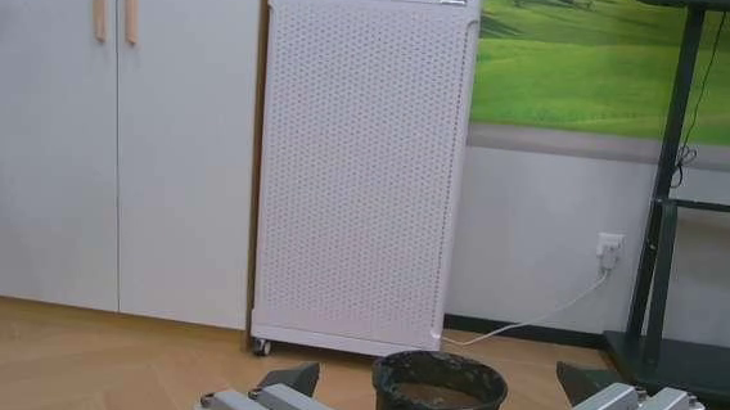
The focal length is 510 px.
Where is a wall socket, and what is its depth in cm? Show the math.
Pixel: (609, 242)
Edges: (607, 269), (611, 232)
Apparent size = √((611 - 607)² + (269 - 232)²) = 37 px
Real size ≈ 13.4 cm
Distance from the camera = focal length × real size / apparent size = 510 × 13.4 / 37 = 184.7 cm
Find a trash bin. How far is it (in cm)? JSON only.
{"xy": [415, 382], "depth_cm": 99.3}
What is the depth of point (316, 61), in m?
1.343
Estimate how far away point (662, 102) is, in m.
1.713
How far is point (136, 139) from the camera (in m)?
1.430
